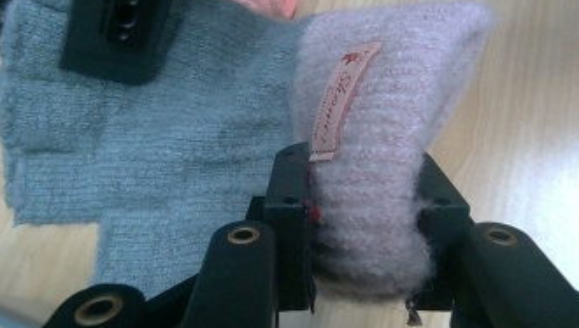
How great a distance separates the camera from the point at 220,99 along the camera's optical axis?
0.13m

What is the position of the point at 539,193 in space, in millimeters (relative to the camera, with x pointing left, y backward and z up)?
(-144, -210, -17)

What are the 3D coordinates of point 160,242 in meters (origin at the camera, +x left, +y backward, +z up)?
(0.037, -0.111, -0.023)

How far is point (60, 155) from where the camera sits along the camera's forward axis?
0.12 metres

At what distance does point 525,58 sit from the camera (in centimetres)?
24.2

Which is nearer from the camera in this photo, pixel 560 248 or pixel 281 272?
pixel 281 272

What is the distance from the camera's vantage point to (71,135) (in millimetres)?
122

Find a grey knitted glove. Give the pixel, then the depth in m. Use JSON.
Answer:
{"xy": [142, 144], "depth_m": 0.122}

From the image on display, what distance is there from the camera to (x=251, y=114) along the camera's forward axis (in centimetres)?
12.5

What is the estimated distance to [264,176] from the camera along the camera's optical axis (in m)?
0.12

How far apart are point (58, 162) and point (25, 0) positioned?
0.05m

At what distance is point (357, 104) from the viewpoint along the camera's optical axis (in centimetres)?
9.1

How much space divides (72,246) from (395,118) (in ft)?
0.97

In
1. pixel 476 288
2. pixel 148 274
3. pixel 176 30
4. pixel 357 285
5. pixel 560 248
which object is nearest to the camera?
pixel 476 288

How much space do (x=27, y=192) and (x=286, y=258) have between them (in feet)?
0.35

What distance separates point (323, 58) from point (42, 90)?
94 mm

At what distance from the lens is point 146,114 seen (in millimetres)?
128

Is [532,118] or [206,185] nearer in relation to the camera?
[206,185]
